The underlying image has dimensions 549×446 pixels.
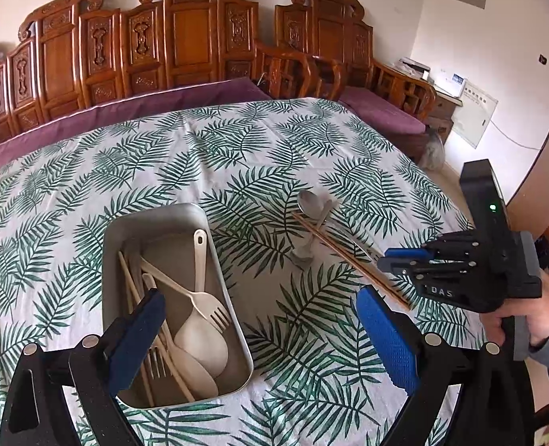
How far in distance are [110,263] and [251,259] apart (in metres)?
0.17

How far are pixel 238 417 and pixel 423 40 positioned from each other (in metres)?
2.35

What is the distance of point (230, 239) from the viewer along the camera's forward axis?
314 mm

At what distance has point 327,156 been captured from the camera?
0.48 metres

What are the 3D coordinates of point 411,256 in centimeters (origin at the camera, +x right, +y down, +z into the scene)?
(14.8, 3.6, 23.4)

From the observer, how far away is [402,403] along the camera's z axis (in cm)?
19.0

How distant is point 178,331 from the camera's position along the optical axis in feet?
0.69

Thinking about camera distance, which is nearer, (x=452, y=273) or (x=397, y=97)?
(x=452, y=273)

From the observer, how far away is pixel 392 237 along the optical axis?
0.35 metres

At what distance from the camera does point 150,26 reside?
30.33 inches

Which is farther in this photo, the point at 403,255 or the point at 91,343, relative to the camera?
the point at 403,255

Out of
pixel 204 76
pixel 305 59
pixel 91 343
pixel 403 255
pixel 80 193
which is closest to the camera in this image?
pixel 91 343

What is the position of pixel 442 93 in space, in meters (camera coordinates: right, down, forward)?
(1.110, -0.833, 1.155)

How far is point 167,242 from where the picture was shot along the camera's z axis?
288mm

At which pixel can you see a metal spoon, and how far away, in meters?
(308, 200), 0.361 meters

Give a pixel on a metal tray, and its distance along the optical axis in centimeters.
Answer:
(118,237), 24.8 centimeters

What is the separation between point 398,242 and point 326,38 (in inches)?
54.12

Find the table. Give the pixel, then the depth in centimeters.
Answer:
(222, 141), 47.4 centimeters

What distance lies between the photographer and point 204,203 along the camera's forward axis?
0.35m

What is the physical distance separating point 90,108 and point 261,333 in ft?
4.04
